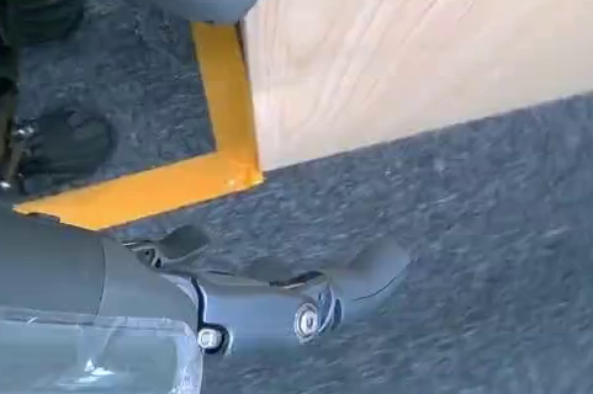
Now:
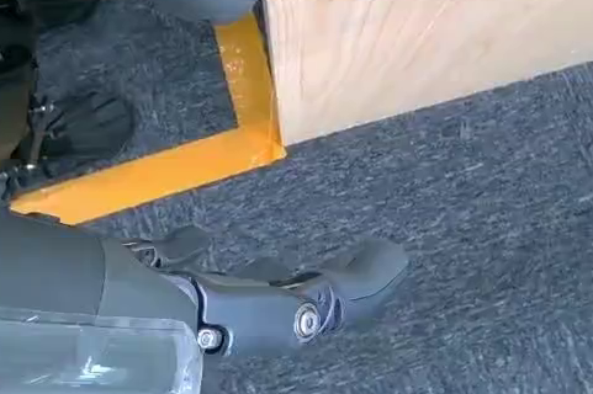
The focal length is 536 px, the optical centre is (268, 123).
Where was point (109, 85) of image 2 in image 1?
[88, 104]
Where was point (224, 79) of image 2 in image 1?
[205, 102]
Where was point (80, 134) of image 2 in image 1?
[58, 152]
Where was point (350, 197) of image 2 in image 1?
[325, 224]
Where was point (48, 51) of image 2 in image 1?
[28, 67]
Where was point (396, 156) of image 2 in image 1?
[371, 186]
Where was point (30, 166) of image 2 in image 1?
[4, 184]
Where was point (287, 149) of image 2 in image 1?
[265, 174]
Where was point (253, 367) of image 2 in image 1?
[223, 393]
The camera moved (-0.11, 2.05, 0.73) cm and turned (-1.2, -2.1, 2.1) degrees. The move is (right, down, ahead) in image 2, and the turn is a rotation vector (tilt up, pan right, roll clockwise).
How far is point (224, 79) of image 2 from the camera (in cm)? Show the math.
Same point in image 1: (205, 102)
Lens distortion: small
Corrected for the turn = (205, 102) rotated by (1.2, 2.1, -2.1) degrees = (224, 93)
Parallax in y = 93 - 79 = 14 px
Pixels from centre = 93 - 123 = -30 px
Depth = (focal length · move down - pixels from centre · move ahead) / parallax = (536 · 2.05 - (-30) · 0.73) / 14 = (1098.8 - (-21.9)) / 14 = 1120.7 / 14 = 80.0 cm
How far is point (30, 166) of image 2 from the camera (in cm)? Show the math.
Same point in image 1: (4, 184)
Lens distortion: small
Corrected for the turn = (4, 184) rotated by (1.2, 2.1, -2.1) degrees = (31, 181)
Parallax in y = 181 - 166 = 15 px
Pixels from centre = 181 - 123 = 58 px
Depth = (focal length · move down - pixels from centre · move ahead) / parallax = (536 · 2.05 - 58 · 0.73) / 15 = (1098.8 - 42.34) / 15 = 1056.46 / 15 = 70.4 cm
